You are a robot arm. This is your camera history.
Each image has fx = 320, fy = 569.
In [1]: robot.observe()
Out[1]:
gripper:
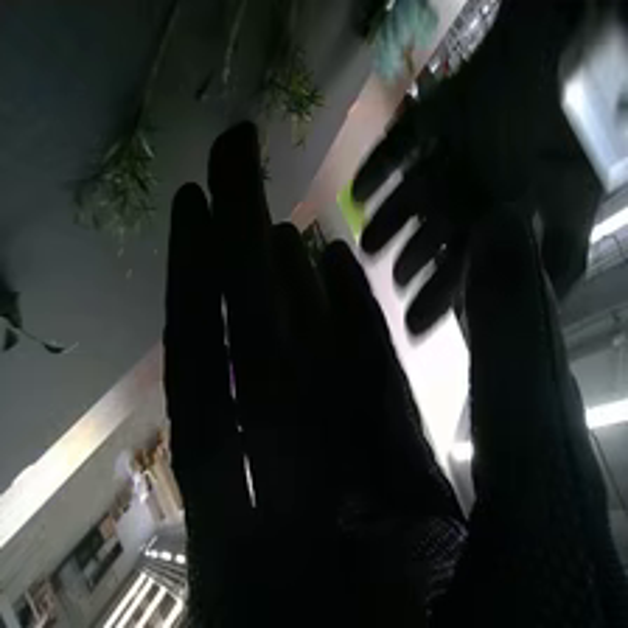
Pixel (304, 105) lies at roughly 0.170m from the camera.
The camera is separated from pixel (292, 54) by 0.161m.
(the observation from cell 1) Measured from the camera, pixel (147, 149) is 0.118m away.
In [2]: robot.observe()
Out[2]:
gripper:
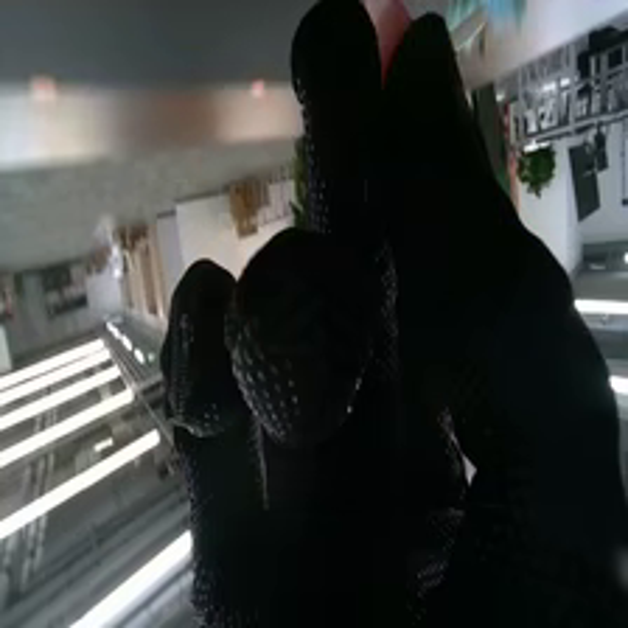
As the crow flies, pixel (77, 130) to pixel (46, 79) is 0.060m.
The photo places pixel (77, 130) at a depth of 0.218m.
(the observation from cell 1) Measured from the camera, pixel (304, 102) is 0.168m away.
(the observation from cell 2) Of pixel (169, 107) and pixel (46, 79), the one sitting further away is pixel (169, 107).
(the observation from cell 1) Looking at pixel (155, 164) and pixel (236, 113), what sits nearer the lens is pixel (155, 164).
